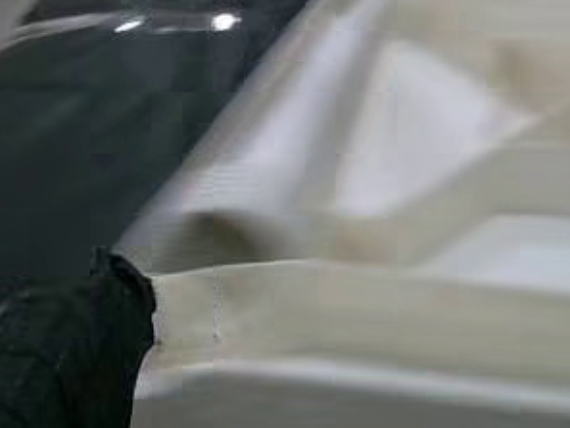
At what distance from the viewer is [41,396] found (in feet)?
0.241

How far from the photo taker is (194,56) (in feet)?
1.731

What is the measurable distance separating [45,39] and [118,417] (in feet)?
1.681

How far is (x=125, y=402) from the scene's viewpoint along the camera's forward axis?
0.320ft

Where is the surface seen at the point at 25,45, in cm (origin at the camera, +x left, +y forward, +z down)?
(17.9, 55.3, -11.7)

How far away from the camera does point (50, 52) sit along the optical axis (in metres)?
0.536

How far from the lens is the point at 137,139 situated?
41.6 cm

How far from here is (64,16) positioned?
61.8 cm

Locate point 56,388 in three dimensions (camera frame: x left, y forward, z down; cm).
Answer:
(2.1, 7.6, 1.6)

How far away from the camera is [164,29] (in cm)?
58.0

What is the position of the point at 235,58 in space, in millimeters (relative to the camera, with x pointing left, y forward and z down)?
(33, 521, -103)

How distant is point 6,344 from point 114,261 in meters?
0.023

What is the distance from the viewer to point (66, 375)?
0.256 feet

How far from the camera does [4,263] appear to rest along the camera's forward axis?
315 millimetres
